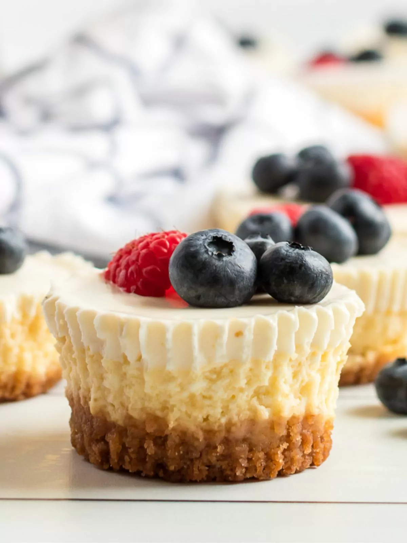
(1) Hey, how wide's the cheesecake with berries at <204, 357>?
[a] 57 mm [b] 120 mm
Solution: [a] 57 mm
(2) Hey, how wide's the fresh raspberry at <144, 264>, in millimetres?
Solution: 18 mm
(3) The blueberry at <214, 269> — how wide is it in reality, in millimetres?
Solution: 17 mm
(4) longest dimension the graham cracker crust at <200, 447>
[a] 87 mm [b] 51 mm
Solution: [b] 51 mm
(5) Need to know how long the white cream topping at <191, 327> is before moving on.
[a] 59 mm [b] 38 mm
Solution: [a] 59 mm
